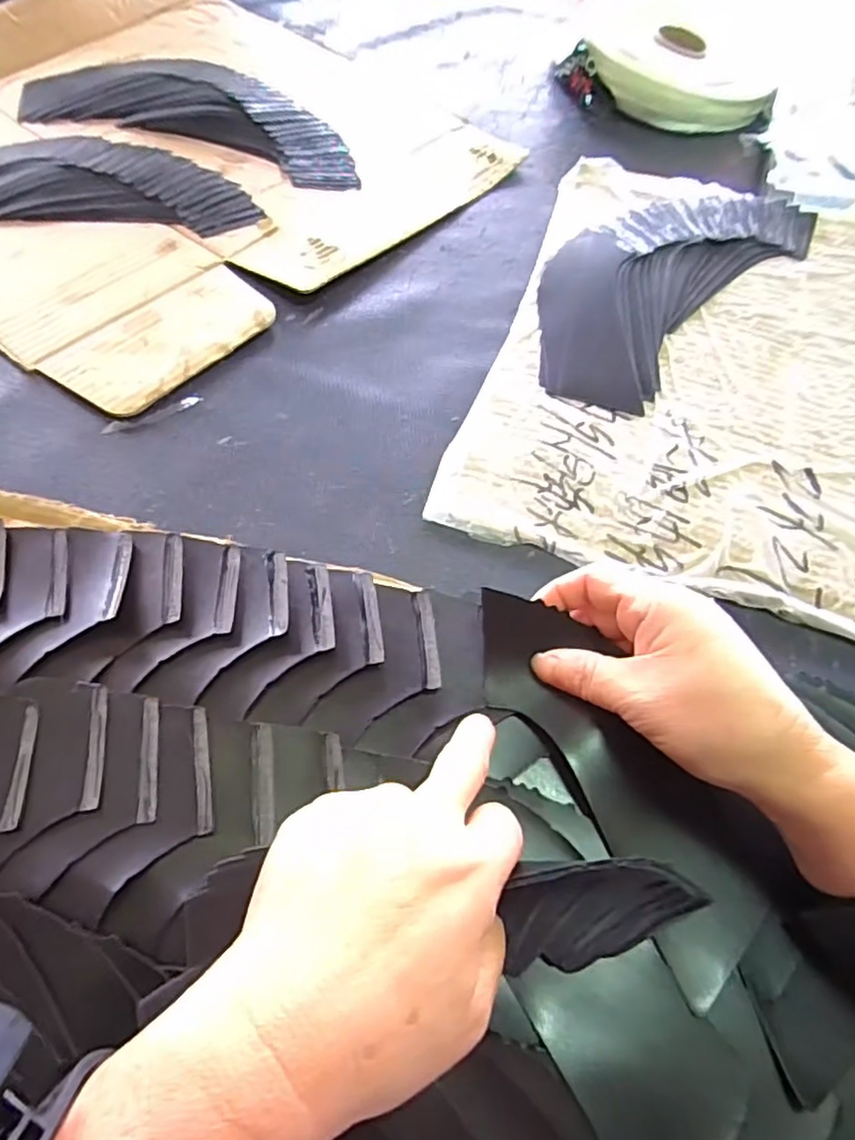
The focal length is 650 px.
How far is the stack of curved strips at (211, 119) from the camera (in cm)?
52.9
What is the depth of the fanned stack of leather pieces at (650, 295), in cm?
43.6
